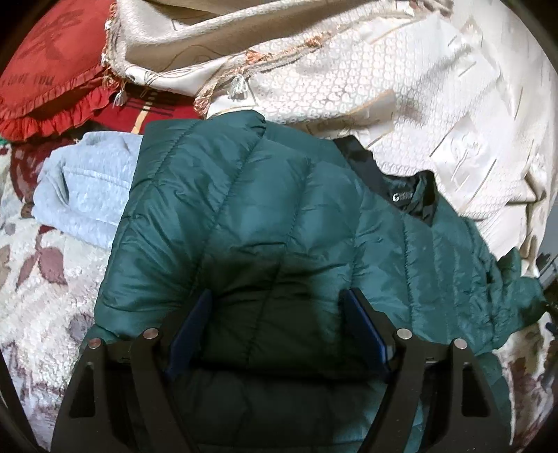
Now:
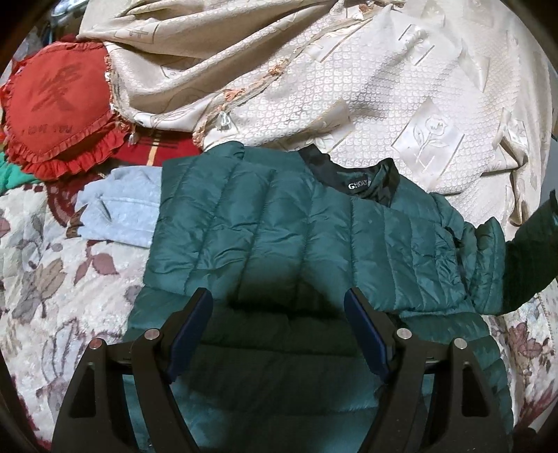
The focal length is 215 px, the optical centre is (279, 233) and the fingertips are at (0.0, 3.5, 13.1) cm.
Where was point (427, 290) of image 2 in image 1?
[465, 334]
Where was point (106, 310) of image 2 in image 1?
[46, 345]
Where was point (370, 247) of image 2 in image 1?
[426, 285]
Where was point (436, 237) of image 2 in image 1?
[473, 270]
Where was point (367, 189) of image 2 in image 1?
[409, 203]
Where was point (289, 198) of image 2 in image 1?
[334, 206]
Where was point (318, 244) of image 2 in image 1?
[371, 281]
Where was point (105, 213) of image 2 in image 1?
[62, 190]
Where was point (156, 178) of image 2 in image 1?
[137, 148]
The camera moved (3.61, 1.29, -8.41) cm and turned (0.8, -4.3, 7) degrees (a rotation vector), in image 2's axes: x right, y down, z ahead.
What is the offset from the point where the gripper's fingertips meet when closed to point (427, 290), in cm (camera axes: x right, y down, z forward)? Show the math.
Match in image 1: (465, 334)
Lens distortion: too large to triangulate
Depth by eye ≈ 20.7 cm
Right of the camera ≈ 17.8 cm
Down from the camera ≈ 6.9 cm
Offset = (right, down, depth) − fingertips = (17.8, 6.9, 20.7) − (0.0, 3.5, 13.1) = (17.8, 3.4, 7.6) cm
If I closed now, would that point be between the fingertips? no
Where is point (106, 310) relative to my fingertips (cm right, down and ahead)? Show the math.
Match in image 1: (46, 345)
Lens distortion: too large to triangulate
Depth by eye ≈ 14.8 cm
Right of the camera ≈ -16.7 cm
Down from the camera ≈ 7.4 cm
Offset = (right, down, depth) − fingertips = (-16.7, 7.4, 14.8) − (0.0, 3.5, 13.1) = (-16.7, 3.9, 1.7) cm
If I closed now, would that point be between the fingertips? no
